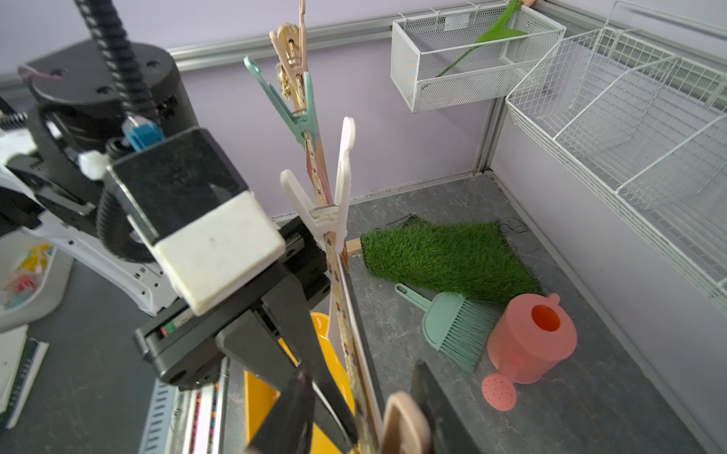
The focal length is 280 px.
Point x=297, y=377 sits 80 mm from the camera.
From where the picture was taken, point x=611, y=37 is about 426 mm away.
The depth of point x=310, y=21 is 515 mm.
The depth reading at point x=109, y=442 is 476 mm.
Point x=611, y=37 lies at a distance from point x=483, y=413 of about 579 mm.
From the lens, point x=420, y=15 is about 532 mm away.
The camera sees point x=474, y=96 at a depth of 519 mm.
